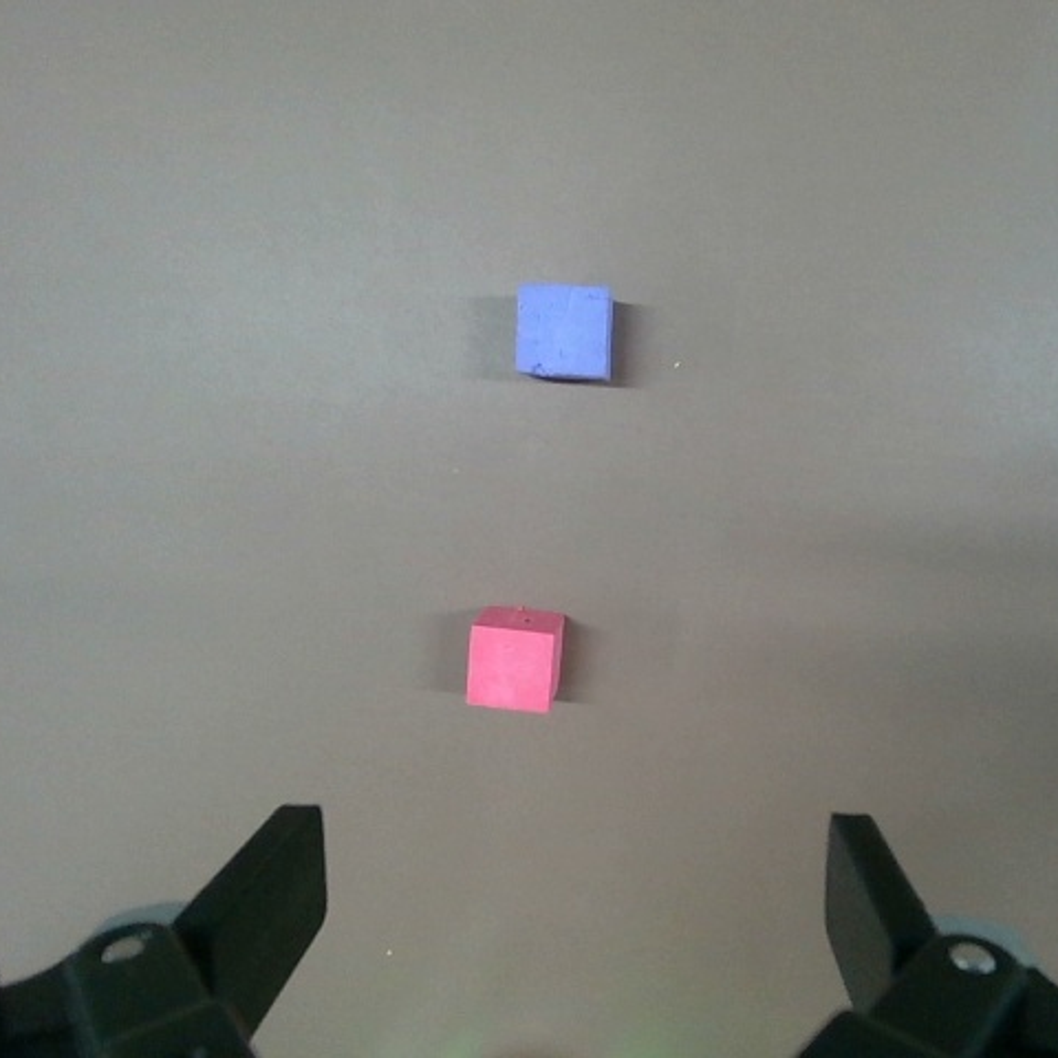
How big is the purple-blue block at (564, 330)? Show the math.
Real size ≈ 6.1 cm
Edges: (562, 378), (566, 286)
Size in pixels = √((566 − 562)² + (378 − 286)²) = 92 px
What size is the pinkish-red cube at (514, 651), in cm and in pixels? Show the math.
Real size ≈ 7.5 cm
Edges: (509, 707), (519, 606)
Size in pixels = √((519 − 509)² + (707 − 606)²) = 101 px
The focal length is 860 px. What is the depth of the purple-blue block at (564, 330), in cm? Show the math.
Distance from the camera = focal length × real size / size in pixels = 860 × 6.1 / 92 = 57.0 cm
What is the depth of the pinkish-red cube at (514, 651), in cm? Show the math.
Distance from the camera = focal length × real size / size in pixels = 860 × 7.5 / 101 = 63.9 cm
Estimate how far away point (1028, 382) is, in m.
0.623
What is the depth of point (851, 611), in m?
0.652
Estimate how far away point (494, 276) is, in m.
0.625
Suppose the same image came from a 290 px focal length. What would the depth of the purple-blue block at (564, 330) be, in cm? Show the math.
Distance from the camera = focal length × real size / size in pixels = 290 × 6.1 / 92 = 19.2 cm
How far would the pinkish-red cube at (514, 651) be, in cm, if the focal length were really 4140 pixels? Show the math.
Distance from the camera = focal length × real size / size in pixels = 4140 × 7.5 / 101 = 307.4 cm
